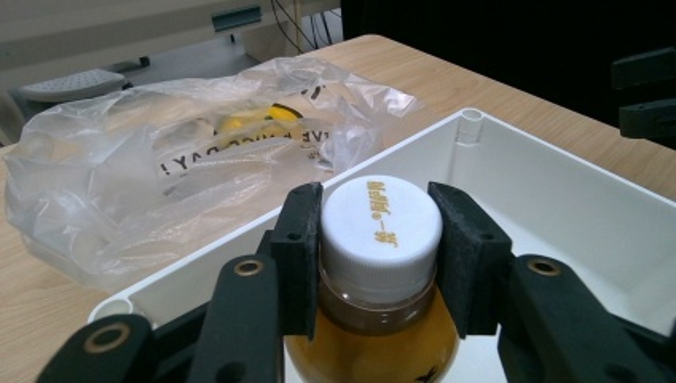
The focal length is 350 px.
Q1. What's the white cap at (381, 216)'s width?
A1. Approx. 2.8 cm

Q2. Estimate how far from the lens the white tray at (576, 216) is.
A2. Approx. 25.1 cm

Q3. how far away is the white cap at (381, 216) from the camera in this shot
A3. Approx. 8.6 cm

